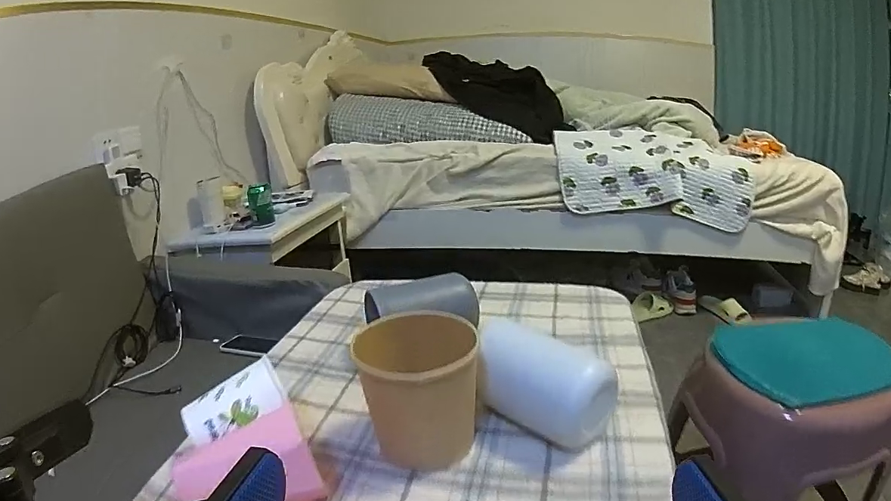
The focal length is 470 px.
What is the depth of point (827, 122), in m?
2.383
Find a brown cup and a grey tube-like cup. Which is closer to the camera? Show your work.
Brown cup: at (428, 430), depth: about 29.8 cm
Grey tube-like cup: at (441, 293), depth: about 45.0 cm
Comparison: 29.8 < 45.0
Closer to the camera: brown cup
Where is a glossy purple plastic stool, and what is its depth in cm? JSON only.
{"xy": [773, 450], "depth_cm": 42.6}
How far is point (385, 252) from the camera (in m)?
1.711
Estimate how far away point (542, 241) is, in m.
1.505
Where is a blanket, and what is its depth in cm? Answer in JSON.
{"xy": [609, 171], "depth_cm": 139.5}
